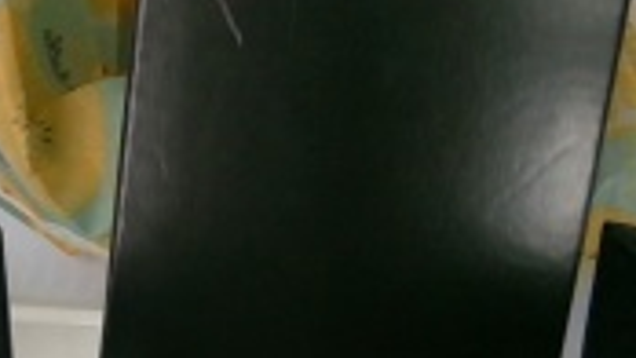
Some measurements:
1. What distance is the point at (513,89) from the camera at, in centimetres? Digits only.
8.7
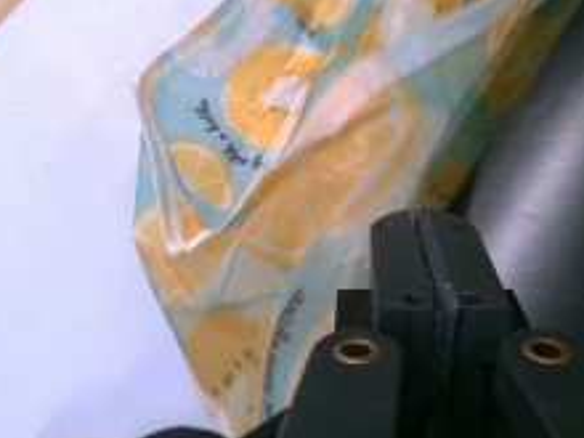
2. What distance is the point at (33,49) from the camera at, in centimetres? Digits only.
33.7
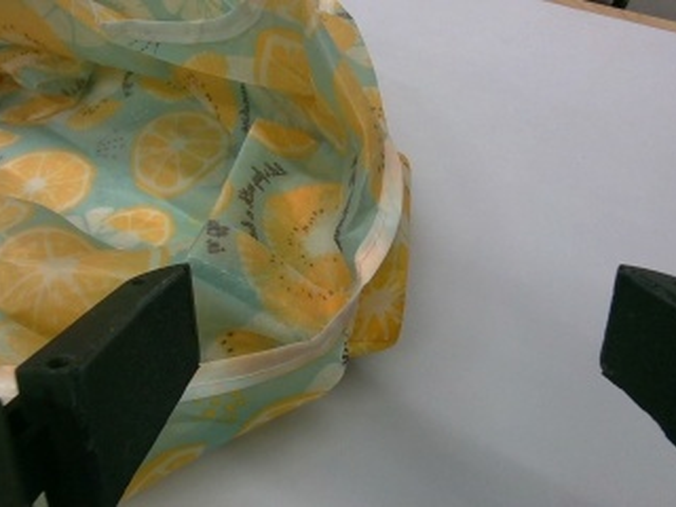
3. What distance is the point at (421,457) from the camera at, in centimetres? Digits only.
14.1
